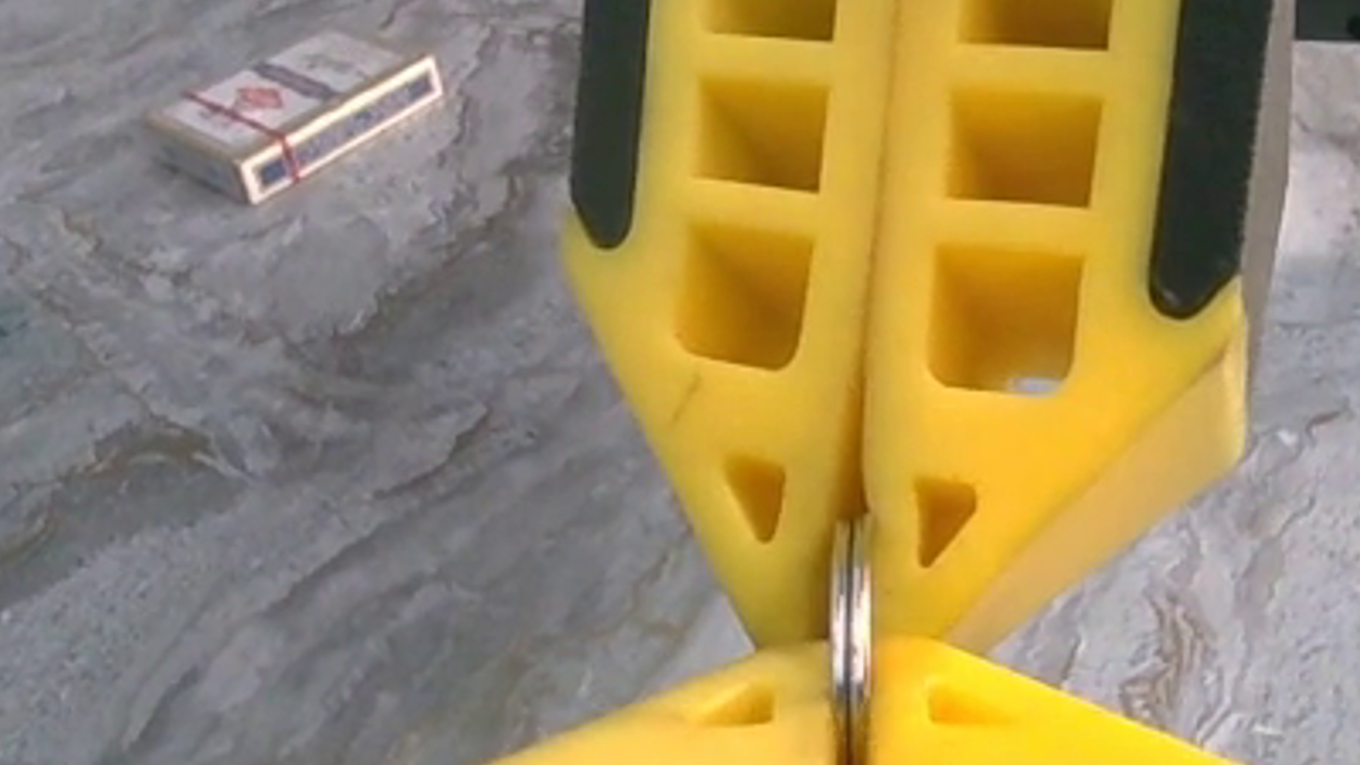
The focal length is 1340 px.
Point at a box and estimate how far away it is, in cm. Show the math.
Position in the image: (270, 127)
Opposite edges: (178, 168), (426, 55)
Span in the image = √((426 − 178)² + (168 − 55)²) = 273 px
Real span ≈ 9.5 cm
Depth = focal length × real span ÷ span in the image = 1340 × 9.5 ÷ 273 = 46.6 cm
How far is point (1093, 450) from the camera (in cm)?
9.0
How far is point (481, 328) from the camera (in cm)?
40.2
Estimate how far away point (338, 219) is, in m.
0.45
